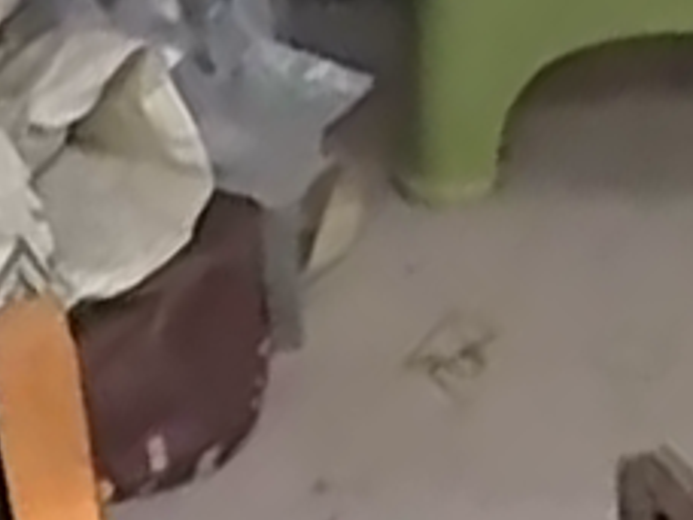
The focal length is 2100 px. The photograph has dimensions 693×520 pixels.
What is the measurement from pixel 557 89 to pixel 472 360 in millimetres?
222

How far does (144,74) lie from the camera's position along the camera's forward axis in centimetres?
103.6

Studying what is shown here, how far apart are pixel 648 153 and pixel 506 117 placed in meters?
0.10

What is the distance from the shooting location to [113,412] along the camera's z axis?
41.42 inches

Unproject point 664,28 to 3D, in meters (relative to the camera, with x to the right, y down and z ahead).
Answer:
(0.198, -0.145, 1.326)

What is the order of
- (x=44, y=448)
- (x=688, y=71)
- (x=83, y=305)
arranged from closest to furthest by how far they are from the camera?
(x=44, y=448)
(x=83, y=305)
(x=688, y=71)

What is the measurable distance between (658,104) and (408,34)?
16.7cm

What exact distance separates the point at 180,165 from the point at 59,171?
79 millimetres

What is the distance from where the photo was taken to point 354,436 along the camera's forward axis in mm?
1165

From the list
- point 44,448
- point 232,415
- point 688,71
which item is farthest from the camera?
point 688,71

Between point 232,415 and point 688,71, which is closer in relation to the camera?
point 232,415

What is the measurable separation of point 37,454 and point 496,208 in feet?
2.08

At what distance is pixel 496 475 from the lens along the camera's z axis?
1138 millimetres

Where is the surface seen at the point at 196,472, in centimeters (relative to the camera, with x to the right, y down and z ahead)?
(-8.0, 11.2, 111.5)

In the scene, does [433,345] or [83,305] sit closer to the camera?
[83,305]

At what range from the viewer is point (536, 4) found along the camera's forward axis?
1320 millimetres

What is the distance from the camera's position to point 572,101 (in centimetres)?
132.7

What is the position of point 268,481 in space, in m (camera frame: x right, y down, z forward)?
(-0.041, 0.116, 1.114)

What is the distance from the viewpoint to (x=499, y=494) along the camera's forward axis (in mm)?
1132

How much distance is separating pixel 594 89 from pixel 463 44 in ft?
0.31

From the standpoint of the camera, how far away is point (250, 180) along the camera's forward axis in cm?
111.5

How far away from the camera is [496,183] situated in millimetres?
1289

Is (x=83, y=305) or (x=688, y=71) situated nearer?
(x=83, y=305)
